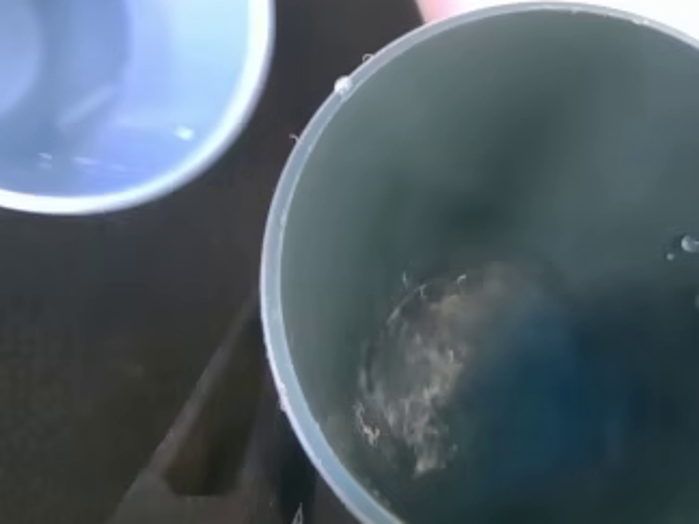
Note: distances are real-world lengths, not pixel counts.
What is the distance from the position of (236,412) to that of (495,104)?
5.5 centimetres

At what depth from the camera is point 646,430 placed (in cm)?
11.5

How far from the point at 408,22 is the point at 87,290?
0.554 ft

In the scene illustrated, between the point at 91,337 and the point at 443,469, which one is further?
the point at 91,337

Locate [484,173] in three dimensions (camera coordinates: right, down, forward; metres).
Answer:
(0.022, -0.014, 0.112)

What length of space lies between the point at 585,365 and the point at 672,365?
0.022 metres

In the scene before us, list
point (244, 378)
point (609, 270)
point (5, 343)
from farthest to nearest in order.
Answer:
1. point (5, 343)
2. point (609, 270)
3. point (244, 378)

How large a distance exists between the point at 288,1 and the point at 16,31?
9.6cm

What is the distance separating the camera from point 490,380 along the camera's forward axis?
133mm

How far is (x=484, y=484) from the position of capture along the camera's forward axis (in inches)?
5.07

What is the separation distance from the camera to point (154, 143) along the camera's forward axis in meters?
0.166

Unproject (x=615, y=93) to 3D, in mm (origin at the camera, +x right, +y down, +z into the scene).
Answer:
(37, -23, 93)

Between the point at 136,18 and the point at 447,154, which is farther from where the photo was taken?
the point at 136,18

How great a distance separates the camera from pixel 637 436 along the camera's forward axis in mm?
118

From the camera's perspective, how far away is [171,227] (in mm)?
255

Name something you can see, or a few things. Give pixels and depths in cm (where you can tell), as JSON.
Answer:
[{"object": "green cup", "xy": [564, 305], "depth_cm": 13.2}, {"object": "little water", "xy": [439, 382]}]

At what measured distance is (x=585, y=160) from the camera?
0.348ft

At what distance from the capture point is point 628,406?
12.1 centimetres
